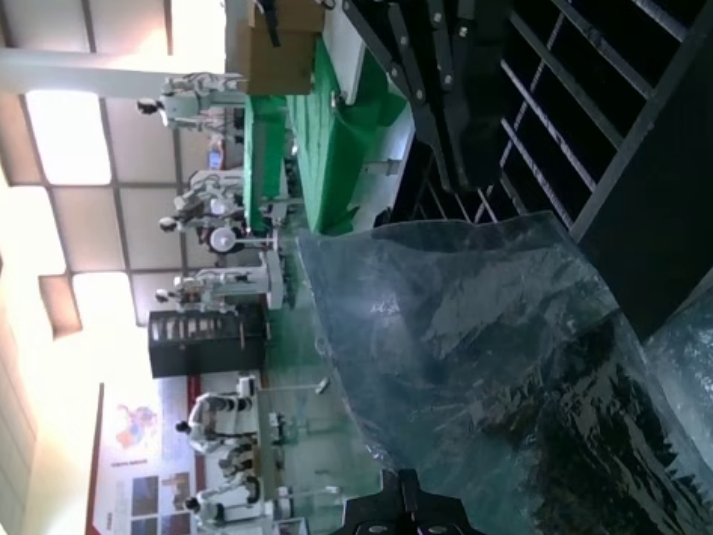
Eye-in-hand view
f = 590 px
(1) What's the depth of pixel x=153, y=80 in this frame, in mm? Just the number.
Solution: 6093
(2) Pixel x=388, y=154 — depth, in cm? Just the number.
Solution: 213.8
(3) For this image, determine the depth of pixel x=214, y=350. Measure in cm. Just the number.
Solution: 830.4
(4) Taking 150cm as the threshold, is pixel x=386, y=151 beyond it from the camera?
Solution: yes
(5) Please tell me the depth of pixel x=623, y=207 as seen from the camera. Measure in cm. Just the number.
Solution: 37.1
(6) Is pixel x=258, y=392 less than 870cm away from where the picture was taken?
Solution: yes
